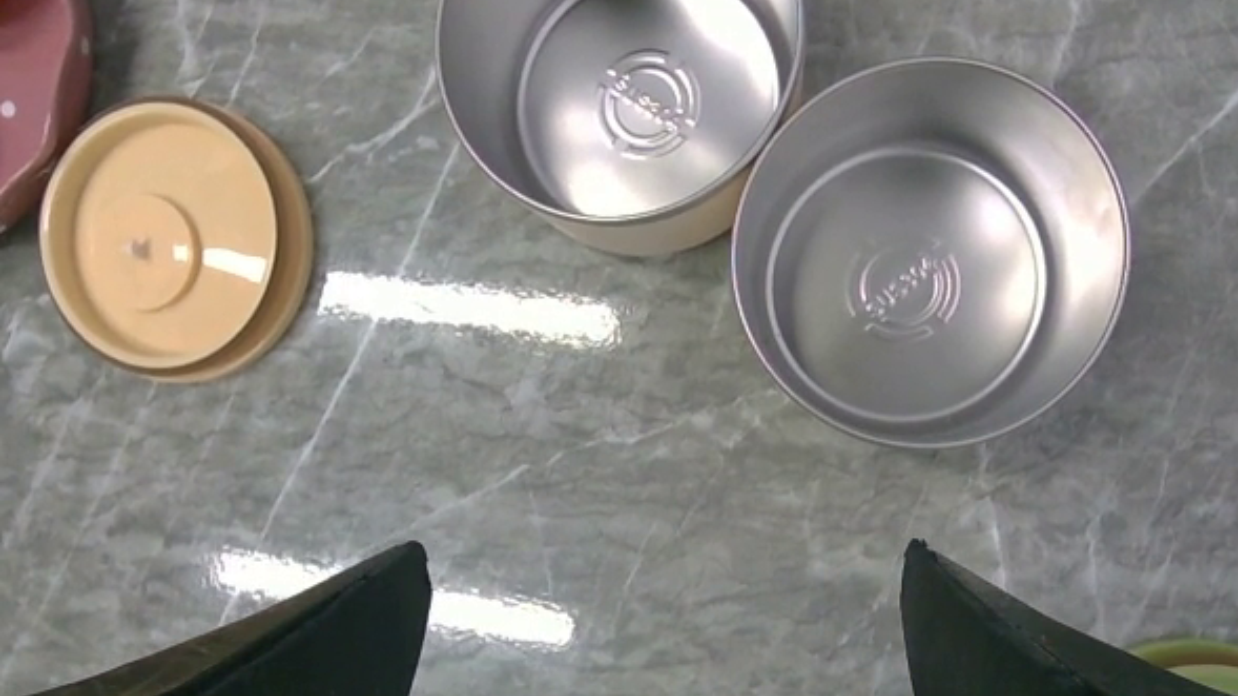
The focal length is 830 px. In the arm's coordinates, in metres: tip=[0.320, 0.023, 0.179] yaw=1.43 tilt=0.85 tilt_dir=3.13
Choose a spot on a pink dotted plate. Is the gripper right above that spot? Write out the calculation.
Pink dotted plate: pixel (45, 5)
Where the gripper would land: (743, 497)
Offset right in the picture ≈ -0.282 m
Offset up in the picture ≈ 0.196 m
Picture right, in the arm's axes = (cos(yaw), sin(yaw)) = (cos(1.43), sin(1.43)) = (0.140, 0.990)
Picture up, in the arm's axes = (-sin(yaw), cos(yaw)) = (-0.990, 0.140)
Move = offset right · picture right + offset up · picture up = -0.282 · (0.140, 0.990) + 0.196 · (-0.990, 0.140) = (-0.234, -0.252) m
New position = tip + move = (0.320, 0.023) + (-0.234, -0.252) = (0.086, -0.229) m
Distance to move = √((-0.234)² + (-0.252)²) = 0.344 m
Lined up (within 0.02 m)? 0.344 ≥ 0.02, so no
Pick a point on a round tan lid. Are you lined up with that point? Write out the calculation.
Round tan lid: pixel (160, 234)
Where the gripper would land: (743, 497)
Offset right in the picture ≈ -0.235 m
Offset up in the picture ≈ 0.104 m
Picture right, in the arm's axes = (cos(yaw), sin(yaw)) = (cos(1.43), sin(1.43)) = (0.140, 0.990)
Picture up, in the arm's axes = (-sin(yaw), cos(yaw)) = (-0.990, 0.140)
Move = offset right · picture right + offset up · picture up = -0.235 · (0.140, 0.990) + 0.104 · (-0.990, 0.140) = (-0.136, -0.218) m
New position = tip + move = (0.320, 0.023) + (-0.136, -0.218) = (0.184, -0.195) m
Distance to move = √((-0.136)² + (-0.218)²) = 0.257 m
Lined up (within 0.02 m)? 0.257 ≥ 0.02, so no
